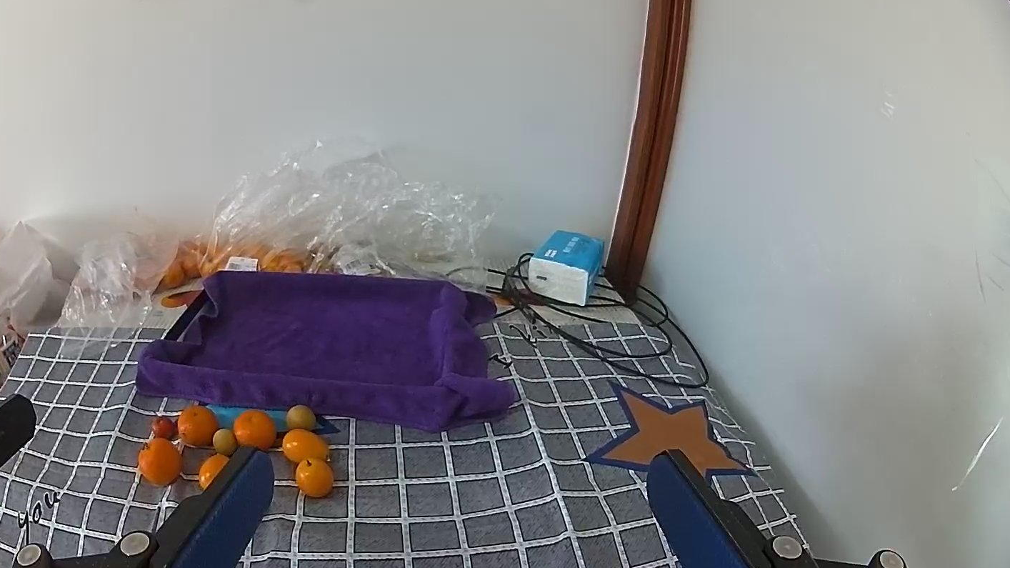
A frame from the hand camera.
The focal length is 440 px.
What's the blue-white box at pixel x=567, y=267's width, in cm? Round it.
10 centimetres
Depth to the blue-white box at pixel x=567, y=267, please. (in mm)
599 millimetres
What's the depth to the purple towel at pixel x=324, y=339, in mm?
497 millimetres
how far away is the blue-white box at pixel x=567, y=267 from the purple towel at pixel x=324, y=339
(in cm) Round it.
34 centimetres
